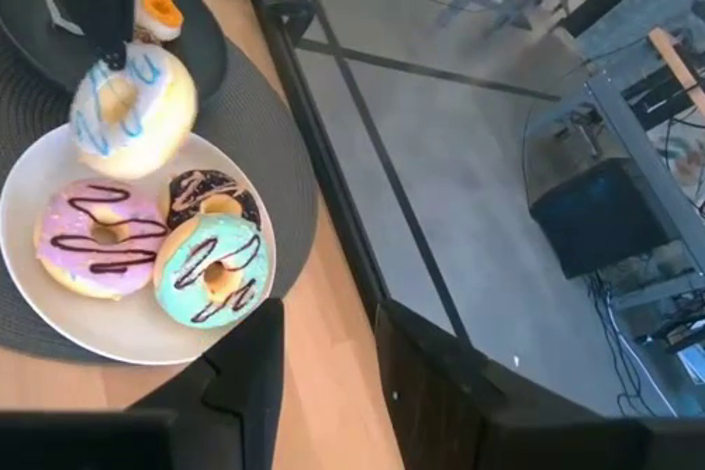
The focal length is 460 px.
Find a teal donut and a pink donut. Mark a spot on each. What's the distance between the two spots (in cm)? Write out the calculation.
Teal donut: pixel (221, 258), depth ≈ 31.0 cm
Pink donut: pixel (102, 231), depth ≈ 30.0 cm
Difference in the image plane ≈ 7.9 cm
Depth difference = 31.0 - 30.0 = 1.0 cm
Total distance = √(difference in the image plane² + depth difference²) = √(7.9² + 1.0²) = 8.0 cm
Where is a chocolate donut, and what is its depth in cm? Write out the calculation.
Location: (201, 192)
Edges: (162, 199), (255, 199)
Size in pixels = 255 - 162 = 93 px
Real size ≈ 7.5 cm
Distance = focal length · real size / size in pixels = 460 · 7.5 / 93 = 37.1 cm
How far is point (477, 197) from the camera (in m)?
2.435
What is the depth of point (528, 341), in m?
2.130
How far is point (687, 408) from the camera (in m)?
2.594
